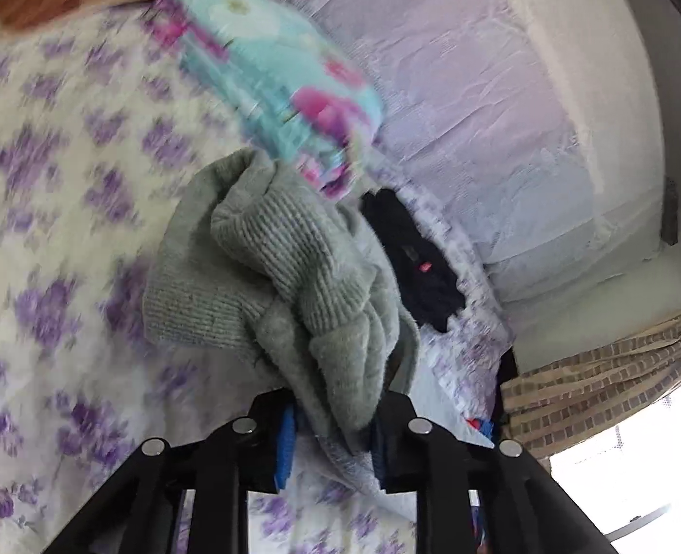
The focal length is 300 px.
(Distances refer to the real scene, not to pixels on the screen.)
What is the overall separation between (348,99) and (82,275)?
47.4 cm

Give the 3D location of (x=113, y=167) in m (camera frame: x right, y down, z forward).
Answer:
(-0.183, -0.093, 0.181)

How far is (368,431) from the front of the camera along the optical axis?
0.275ft

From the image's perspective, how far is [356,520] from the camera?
0.236m

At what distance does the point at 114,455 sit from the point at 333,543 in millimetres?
212

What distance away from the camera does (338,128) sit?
376 millimetres

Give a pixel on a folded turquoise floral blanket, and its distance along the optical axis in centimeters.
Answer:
(277, 96), 34.6 centimeters

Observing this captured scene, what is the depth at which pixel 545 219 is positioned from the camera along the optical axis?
0.792 meters

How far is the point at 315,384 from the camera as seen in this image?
0.087 meters

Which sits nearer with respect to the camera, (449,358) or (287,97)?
(287,97)

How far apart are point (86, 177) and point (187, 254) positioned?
0.569 feet

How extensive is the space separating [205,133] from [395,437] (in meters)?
0.343

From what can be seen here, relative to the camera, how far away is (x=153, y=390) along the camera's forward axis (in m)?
0.158

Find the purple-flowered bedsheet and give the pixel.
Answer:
[43, 248]

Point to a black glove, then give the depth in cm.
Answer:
[413, 262], 52.4 cm

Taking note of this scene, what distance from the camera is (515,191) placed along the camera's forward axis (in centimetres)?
76.4

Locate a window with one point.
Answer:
(652, 438)

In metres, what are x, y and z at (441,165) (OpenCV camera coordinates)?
(0.287, -0.318, 0.775)

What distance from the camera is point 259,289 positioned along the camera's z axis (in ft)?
0.287

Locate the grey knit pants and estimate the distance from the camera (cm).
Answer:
(282, 277), 8.1 cm

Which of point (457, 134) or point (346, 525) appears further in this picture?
point (457, 134)

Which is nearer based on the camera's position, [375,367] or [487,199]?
[375,367]
